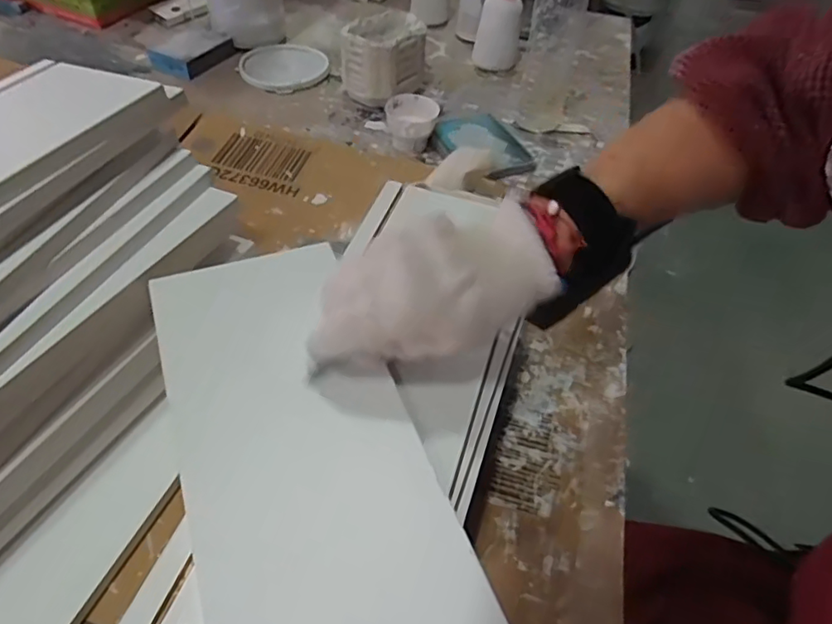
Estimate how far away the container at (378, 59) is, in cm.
74.1
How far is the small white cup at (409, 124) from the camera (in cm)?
67.9
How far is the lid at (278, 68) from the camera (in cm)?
79.7
